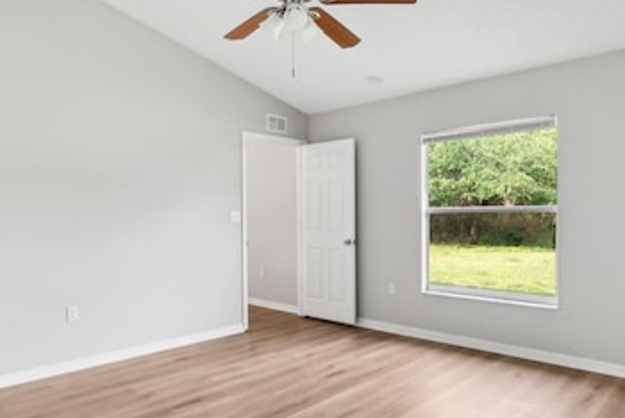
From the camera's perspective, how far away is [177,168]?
15.6 feet

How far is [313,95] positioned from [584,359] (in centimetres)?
373

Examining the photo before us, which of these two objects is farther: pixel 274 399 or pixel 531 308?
pixel 531 308

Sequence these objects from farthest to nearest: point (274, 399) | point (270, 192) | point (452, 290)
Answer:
point (270, 192) → point (452, 290) → point (274, 399)

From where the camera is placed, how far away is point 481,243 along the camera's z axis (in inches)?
175

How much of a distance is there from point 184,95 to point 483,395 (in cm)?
379

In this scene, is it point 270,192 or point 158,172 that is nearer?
point 158,172

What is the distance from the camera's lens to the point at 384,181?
516cm

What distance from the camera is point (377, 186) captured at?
17.1ft

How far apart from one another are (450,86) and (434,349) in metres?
2.55

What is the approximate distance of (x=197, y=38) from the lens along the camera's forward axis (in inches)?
181

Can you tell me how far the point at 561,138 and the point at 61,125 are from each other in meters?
4.13

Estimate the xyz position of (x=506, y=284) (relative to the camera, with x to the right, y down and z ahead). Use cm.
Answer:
(185, 72, 433)

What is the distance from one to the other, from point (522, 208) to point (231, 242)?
295 cm

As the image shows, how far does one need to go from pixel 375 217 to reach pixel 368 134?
3.05 feet

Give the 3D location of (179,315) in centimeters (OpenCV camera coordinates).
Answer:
(-128, 105, 470)

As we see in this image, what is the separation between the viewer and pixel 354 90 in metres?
5.05

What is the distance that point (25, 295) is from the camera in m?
3.82

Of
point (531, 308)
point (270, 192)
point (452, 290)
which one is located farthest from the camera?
point (270, 192)

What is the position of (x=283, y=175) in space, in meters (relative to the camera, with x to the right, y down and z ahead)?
(-0.38, -0.45, 6.71)

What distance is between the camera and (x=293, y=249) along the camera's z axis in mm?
6501

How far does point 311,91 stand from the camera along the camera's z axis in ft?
17.3

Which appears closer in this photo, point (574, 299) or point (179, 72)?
point (574, 299)
